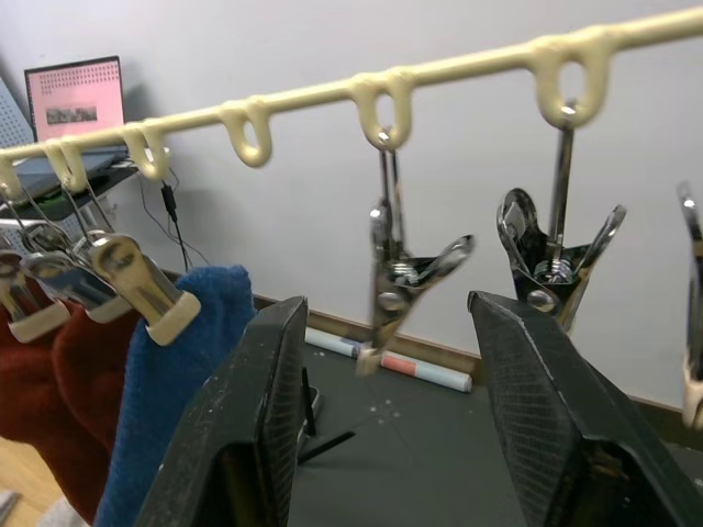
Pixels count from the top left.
the spot at pixel (550, 460) z distance from camera = 64 mm
front-most of the spot at pixel (492, 326), the spot at pixel (536, 501) = the spot at pixel (536, 501)
camera range to the spot at pixel (509, 332) = 82 mm
